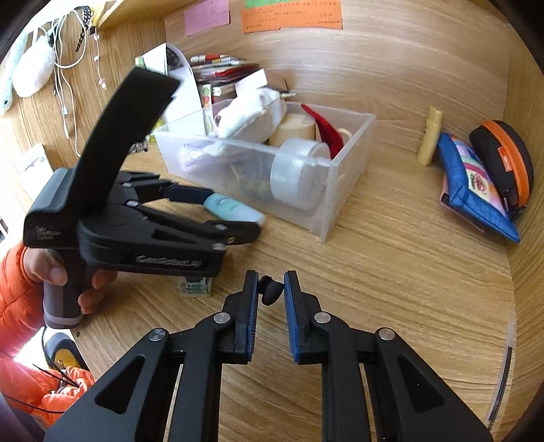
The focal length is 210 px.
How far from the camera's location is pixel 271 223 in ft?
0.669

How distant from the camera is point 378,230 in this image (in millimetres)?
187

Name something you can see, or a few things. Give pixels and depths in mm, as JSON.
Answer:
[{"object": "bin", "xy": [326, 165], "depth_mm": 130}, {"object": "bottle", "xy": [228, 207], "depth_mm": 197}]

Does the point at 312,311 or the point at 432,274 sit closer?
the point at 312,311

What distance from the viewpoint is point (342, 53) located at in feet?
0.849

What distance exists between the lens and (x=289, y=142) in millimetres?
178

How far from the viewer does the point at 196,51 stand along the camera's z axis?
0.374 m

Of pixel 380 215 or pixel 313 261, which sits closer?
pixel 313 261

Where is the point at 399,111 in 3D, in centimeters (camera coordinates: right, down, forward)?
(23.0, -20.3, 27.6)

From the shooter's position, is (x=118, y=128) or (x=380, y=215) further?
(x=380, y=215)

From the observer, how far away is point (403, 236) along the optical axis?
7.05 inches

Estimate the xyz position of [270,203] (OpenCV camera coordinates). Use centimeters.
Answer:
(0.2, -2.2, 19.8)

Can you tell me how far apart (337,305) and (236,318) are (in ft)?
0.305

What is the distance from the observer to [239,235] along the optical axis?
15.8cm

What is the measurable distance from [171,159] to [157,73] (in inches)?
8.09

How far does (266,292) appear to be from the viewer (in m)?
0.118

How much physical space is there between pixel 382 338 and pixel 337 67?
1.320 feet

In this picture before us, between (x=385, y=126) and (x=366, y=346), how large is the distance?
0.380 metres
